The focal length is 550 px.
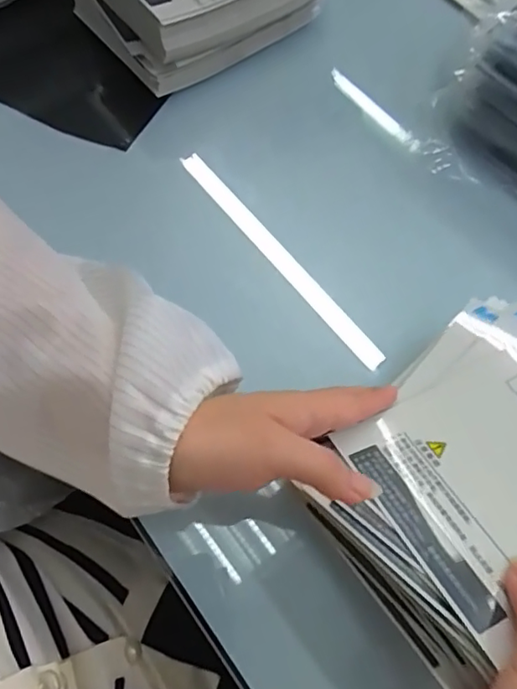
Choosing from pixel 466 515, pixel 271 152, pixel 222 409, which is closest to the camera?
pixel 222 409

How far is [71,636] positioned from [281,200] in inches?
32.33

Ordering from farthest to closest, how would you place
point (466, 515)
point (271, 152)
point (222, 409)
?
point (271, 152), point (466, 515), point (222, 409)

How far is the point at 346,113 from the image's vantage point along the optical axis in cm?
87.7

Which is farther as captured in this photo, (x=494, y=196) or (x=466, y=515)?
(x=494, y=196)

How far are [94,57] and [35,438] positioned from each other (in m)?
0.404

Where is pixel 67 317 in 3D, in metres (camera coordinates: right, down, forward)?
(-0.102, -0.015, 0.282)

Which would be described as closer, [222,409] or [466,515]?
[222,409]

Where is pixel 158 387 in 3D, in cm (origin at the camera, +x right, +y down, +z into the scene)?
(-4.8, 2.0, 25.5)

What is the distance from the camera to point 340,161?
37.68 inches

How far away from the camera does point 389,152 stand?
0.943 m

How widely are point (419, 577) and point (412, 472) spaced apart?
0.186ft

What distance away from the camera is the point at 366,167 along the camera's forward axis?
3.166 ft

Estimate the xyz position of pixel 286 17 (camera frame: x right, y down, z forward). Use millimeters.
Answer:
(22, -284, 475)

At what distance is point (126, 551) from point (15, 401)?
0.198m

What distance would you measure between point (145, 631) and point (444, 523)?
0.695 ft

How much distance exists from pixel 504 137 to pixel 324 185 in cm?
54.7

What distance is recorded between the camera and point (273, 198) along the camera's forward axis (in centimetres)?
101.4

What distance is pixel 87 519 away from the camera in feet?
1.448

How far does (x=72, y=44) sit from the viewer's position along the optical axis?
51.0 cm

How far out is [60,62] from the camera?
1.701 feet

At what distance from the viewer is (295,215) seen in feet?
3.424
